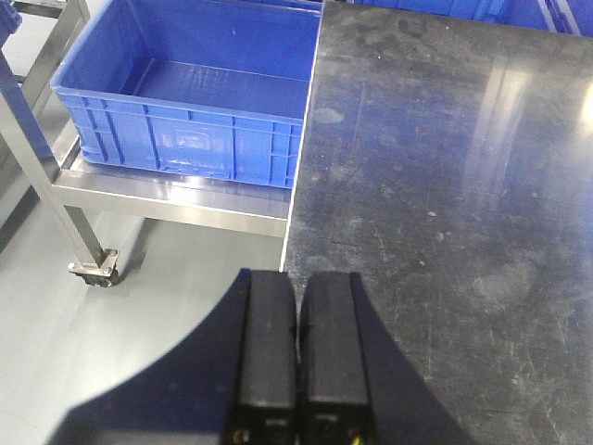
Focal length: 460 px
distance from the steel cart shelf seen at (168,199) to the caster seen at (93,272)?
Answer: ~37.0 centimetres
camera to the caster seen at (93,272) distance pls
Answer: ~101.6 centimetres
What's the z-distance of the steel cart shelf seen at (168,199) from the camera?
Answer: ~77.1 centimetres
Work out how far the point at (290,264) is from the camera's viewpoint.
Answer: ~27.1 centimetres
Determine whether the point at (217,375) is located at a distance greater than 20 centimetres from the camera.
Answer: No
